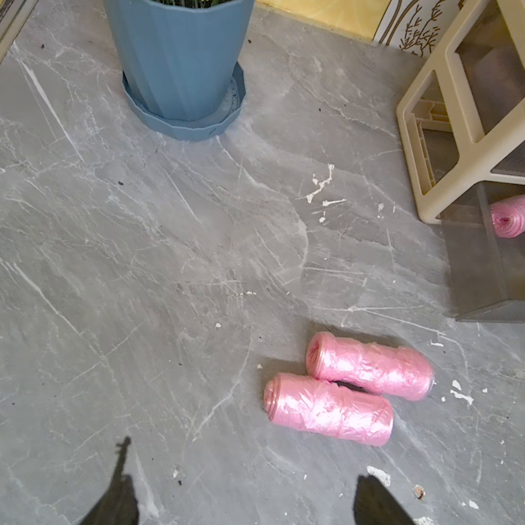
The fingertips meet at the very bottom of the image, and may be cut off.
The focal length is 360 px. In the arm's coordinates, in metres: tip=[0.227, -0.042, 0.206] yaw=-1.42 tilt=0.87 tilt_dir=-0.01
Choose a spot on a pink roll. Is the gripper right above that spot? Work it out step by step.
Pink roll: at (308, 403)
Spot straight below the gripper: (192, 464)
Gap right in the picture ≈ 0.084 m
Gap up in the picture ≈ 0.042 m
Picture right, in the arm's axes = (cos(yaw), sin(yaw)) = (cos(-1.42), sin(-1.42)) = (0.150, -0.989)
Picture up, in the arm's axes = (-sin(yaw), cos(yaw)) = (0.989, 0.150)
Move = gap right × picture right + gap up × picture up = 0.084 × (0.150, -0.989) + 0.042 × (0.989, 0.150) = (0.054, -0.077) m
Target = tip + move = (0.227, -0.042) + (0.054, -0.077) = (0.281, -0.119) m
Length of the move = √(0.054² + (-0.077)²) = 0.094 m
Lined up (within 0.02 m)? 0.094 ≥ 0.02, so no
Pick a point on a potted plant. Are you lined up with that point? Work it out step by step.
Potted plant: at (180, 26)
Spot straight below the gripper: (192, 464)
Gap right in the picture ≈ -0.032 m
Gap up in the picture ≈ 0.291 m
Picture right, in the arm's axes = (cos(yaw), sin(yaw)) = (cos(-1.42), sin(-1.42)) = (0.150, -0.989)
Picture up, in the arm's axes = (-sin(yaw), cos(yaw)) = (0.989, 0.150)
Move = gap right × picture right + gap up × picture up = -0.032 × (0.150, -0.989) + 0.291 × (0.989, 0.150) = (0.283, 0.075) m
Target = tip + move = (0.227, -0.042) + (0.283, 0.075) = (0.510, 0.033) m
Length of the move = √(0.283² + 0.075²) = 0.293 m
Lined up (within 0.02 m)? 0.293 ≥ 0.02, so no
